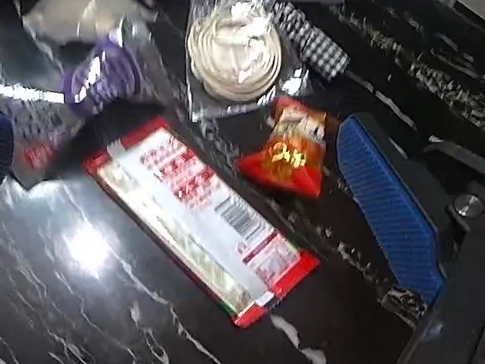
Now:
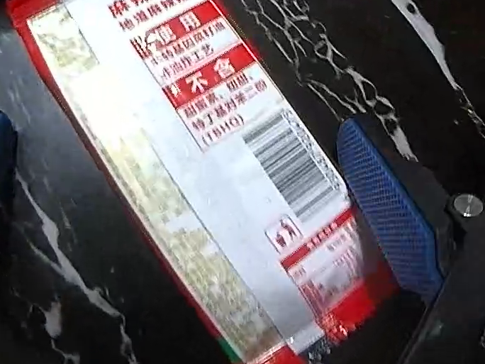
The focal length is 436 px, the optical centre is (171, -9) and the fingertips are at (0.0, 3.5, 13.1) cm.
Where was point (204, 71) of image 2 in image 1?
[190, 182]
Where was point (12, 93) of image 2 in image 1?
[94, 206]
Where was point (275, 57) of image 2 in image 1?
[224, 172]
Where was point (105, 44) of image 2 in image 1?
[140, 176]
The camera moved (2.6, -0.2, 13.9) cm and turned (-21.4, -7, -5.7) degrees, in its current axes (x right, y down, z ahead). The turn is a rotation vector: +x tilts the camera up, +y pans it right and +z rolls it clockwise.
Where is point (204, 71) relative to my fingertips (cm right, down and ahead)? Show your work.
Same point in image 1: (190, 182)
Lens distortion: too large to triangulate
Depth ≈ 11.8 cm
Right of the camera = (x - centre x) * depth / focal length = (204 - 171) * 11.8 / 436 = 0.9 cm
Down from the camera = (y - centre y) * depth / focal length = (71 - (-9)) * 11.8 / 436 = 2.2 cm
From the fingertips = (right, down, depth) - fingertips = (0.9, 2.2, 11.8) - (0.0, 3.5, 13.1) = (0.9, -1.3, -1.3) cm
Between the fingers? maybe
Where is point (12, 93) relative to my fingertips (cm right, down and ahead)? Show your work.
Same point in image 1: (94, 206)
Lens distortion: significant, but it mostly cancels in the depth
Without the rotation = (94, 206) rotated by (21.4, 7, 5.7) degrees = (142, 21)
Shift in x = 142 - 12 = 130 px
Pixels from centre = 142 - 171 = -29 px
Depth = (focal length * move right - pixels from centre * move ahead) / shift = (436 * 2.6 - (-29) * 13.9) / 130 = (1133.6 - (-403.1)) / 130 = 1536.7 / 130 = 11.8 cm
Right of the camera ≈ -4.6 cm
Down from the camera ≈ 2.9 cm
From the fingertips = (right, down, depth) - fingertips = (-4.6, 2.9, 11.8) - (0.0, 3.5, 13.1) = (-4.6, -0.6, -1.3) cm
Between the fingers? maybe
